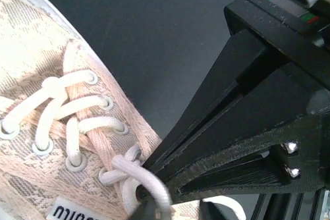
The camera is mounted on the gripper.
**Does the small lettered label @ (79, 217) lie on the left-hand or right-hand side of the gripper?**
left

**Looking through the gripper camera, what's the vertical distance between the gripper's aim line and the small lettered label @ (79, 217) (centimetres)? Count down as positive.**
0.9

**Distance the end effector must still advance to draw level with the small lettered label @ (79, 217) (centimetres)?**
0.7

